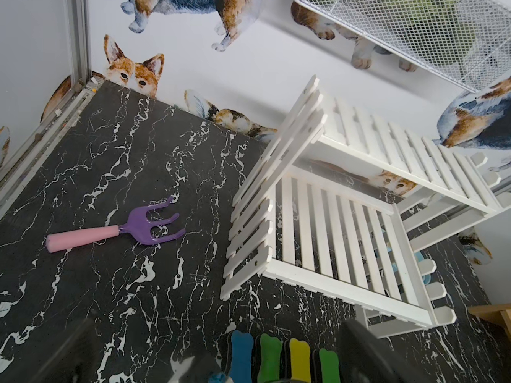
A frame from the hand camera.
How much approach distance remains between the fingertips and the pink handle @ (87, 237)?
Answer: 26.5 cm
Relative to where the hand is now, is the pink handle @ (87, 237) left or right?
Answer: left
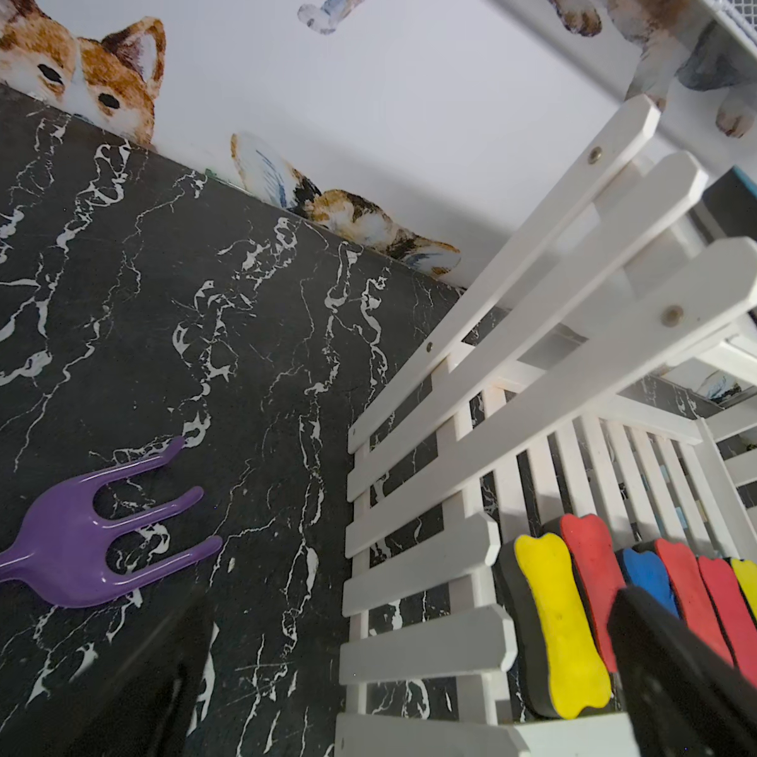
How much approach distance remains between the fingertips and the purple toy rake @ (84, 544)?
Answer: 11.0 cm
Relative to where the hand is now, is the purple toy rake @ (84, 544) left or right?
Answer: left
